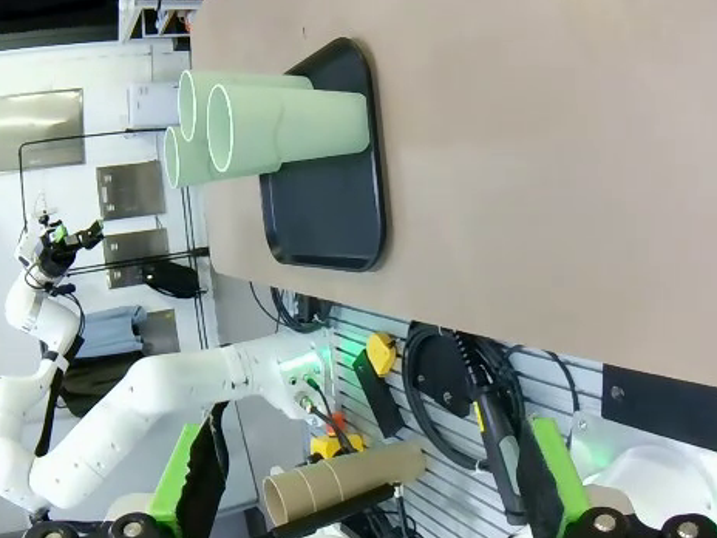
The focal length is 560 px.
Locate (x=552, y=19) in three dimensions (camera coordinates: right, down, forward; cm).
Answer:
(14.0, -18.1, 36.3)

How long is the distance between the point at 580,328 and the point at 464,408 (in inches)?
14.65

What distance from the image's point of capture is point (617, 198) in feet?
1.13

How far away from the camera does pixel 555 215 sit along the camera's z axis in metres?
0.39

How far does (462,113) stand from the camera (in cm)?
46.3

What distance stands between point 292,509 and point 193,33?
1.00 metres

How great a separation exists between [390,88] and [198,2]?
2.96m

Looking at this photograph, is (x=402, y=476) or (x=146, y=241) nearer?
(x=402, y=476)

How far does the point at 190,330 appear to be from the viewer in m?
4.52

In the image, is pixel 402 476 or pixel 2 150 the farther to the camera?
pixel 2 150

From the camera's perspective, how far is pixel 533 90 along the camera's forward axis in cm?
39.0

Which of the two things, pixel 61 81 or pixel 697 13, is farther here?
pixel 61 81

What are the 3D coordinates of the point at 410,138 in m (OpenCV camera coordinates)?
(0.050, -0.126, 0.532)

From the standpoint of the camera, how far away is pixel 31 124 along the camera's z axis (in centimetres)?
374.4

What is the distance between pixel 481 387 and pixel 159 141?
4.16 m

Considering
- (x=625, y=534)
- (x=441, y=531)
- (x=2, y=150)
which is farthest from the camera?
(x=2, y=150)

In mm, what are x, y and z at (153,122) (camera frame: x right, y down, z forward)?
(-1607, -1154, 4123)

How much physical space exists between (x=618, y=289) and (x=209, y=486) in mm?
313

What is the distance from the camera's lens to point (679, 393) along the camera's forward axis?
44.2 cm

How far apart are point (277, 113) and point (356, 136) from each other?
9.6cm

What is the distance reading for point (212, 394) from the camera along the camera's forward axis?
102.0cm

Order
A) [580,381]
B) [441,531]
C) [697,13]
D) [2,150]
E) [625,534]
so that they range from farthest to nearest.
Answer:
[2,150] > [441,531] > [580,381] > [697,13] > [625,534]

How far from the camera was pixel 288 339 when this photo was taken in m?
1.11
